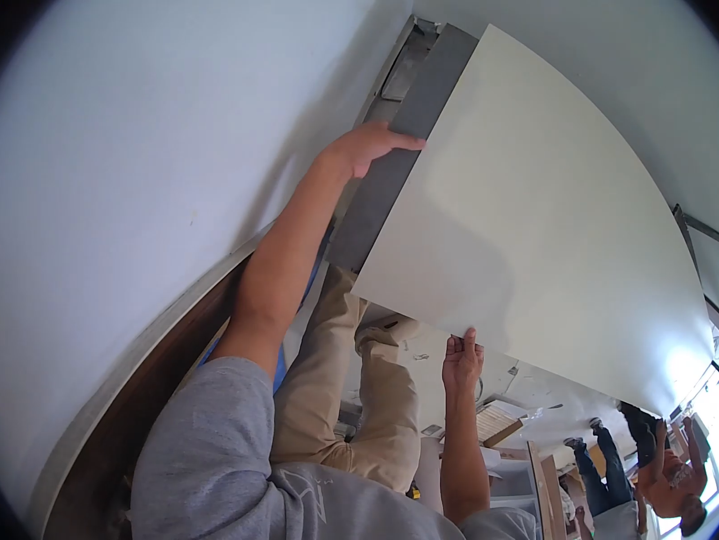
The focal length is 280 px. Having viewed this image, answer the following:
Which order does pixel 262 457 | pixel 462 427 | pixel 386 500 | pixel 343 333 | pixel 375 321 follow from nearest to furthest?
1. pixel 262 457
2. pixel 386 500
3. pixel 462 427
4. pixel 343 333
5. pixel 375 321

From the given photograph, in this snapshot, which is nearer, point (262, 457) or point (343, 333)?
point (262, 457)

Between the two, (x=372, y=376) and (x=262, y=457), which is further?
(x=372, y=376)

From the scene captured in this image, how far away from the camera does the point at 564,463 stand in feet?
4.63

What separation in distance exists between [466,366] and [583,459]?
1.88 metres

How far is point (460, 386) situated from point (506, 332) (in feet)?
0.45

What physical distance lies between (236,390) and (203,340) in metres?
0.09

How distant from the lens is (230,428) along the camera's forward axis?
157 mm

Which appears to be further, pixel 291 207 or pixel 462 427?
pixel 462 427

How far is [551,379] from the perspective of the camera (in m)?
1.13

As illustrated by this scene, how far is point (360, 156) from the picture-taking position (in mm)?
332

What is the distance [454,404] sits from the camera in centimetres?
43.0

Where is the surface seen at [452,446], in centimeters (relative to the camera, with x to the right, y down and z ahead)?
(15.5, 29.7, 37.9)

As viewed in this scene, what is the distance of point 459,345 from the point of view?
0.50 meters

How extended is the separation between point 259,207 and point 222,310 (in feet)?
0.47

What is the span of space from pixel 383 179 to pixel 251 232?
194 mm

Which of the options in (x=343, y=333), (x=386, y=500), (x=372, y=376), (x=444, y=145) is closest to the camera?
(x=386, y=500)

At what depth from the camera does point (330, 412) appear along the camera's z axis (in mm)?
448

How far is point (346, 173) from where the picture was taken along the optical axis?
0.34m

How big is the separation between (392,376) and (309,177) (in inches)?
23.18

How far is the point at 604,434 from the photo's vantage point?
1086 mm

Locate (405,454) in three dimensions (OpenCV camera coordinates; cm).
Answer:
(9.1, 37.6, 46.6)

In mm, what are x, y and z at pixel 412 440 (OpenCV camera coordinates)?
(113, 368, 509)
